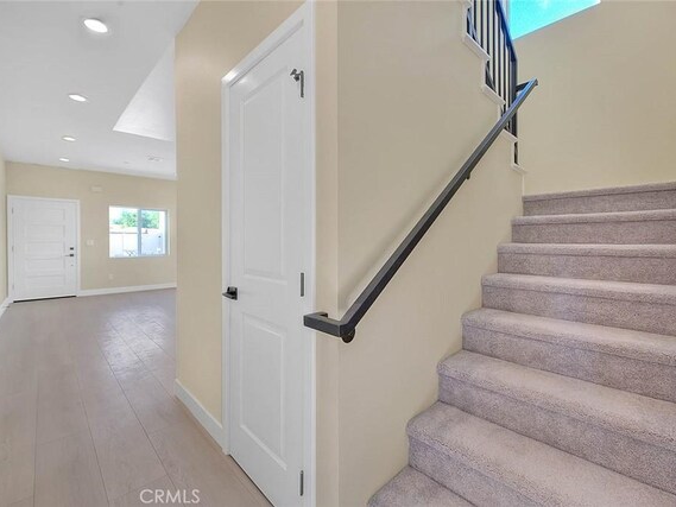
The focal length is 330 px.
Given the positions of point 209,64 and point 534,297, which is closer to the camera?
point 534,297

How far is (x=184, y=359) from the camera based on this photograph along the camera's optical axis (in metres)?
2.50

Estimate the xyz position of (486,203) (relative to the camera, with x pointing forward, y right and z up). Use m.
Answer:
(2.02, 0.94, 0.31)

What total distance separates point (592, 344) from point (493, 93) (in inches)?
61.9

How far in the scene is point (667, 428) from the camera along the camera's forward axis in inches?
40.8

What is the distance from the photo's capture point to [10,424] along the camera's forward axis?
2270mm

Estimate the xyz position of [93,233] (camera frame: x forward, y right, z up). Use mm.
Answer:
(7508, -5345, 446)

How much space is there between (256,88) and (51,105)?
3.76 m

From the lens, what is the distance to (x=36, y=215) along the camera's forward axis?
686 centimetres

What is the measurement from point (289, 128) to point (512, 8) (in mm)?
3864

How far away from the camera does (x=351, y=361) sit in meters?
1.21

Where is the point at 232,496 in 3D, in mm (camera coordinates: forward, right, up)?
(1604, -501, -1166)

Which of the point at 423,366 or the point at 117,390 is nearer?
the point at 423,366

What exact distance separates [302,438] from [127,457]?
1.20 m

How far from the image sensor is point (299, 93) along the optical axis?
52.5 inches

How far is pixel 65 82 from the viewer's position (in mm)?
3370

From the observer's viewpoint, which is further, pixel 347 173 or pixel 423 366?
pixel 423 366

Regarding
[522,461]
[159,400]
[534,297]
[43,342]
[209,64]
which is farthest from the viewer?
[43,342]

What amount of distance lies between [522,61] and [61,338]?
6299mm

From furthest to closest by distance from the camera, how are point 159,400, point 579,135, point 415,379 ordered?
point 579,135 → point 159,400 → point 415,379

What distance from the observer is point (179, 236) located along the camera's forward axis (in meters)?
2.54

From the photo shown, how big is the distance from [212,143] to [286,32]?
2.98 ft

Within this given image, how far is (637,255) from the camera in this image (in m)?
1.60
